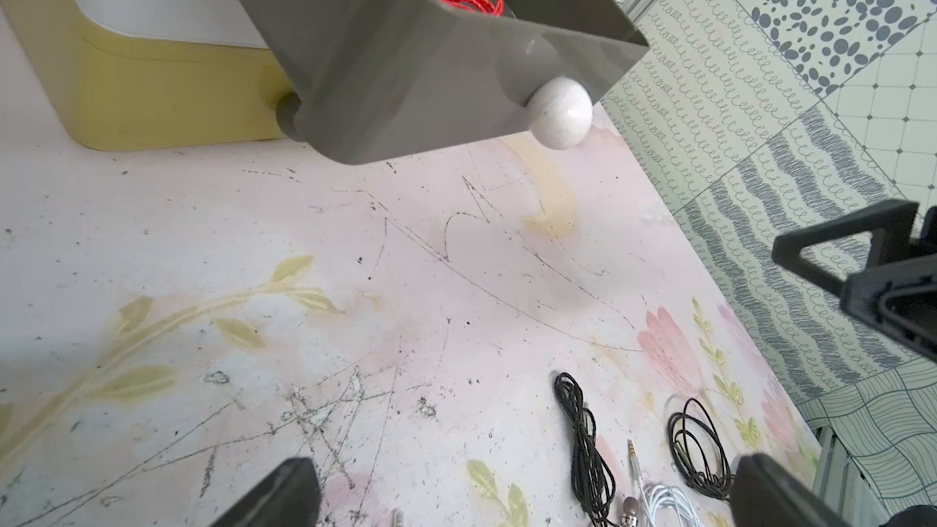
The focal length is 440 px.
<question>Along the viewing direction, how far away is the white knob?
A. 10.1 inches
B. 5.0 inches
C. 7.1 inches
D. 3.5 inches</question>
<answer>C</answer>
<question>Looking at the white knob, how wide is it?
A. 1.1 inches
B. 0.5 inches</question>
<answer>A</answer>
